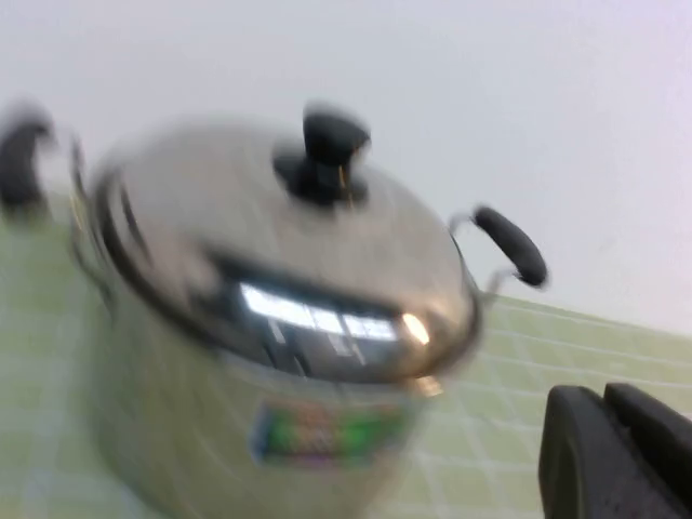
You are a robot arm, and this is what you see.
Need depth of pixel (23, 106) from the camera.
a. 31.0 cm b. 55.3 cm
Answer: b.
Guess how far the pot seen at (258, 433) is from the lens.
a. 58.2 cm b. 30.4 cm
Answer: b.
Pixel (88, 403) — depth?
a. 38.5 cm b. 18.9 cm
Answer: a.
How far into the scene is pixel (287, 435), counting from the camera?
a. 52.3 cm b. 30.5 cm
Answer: b.
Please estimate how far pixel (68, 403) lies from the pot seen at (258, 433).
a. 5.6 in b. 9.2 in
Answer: a.
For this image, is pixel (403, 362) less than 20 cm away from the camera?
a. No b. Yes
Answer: a.
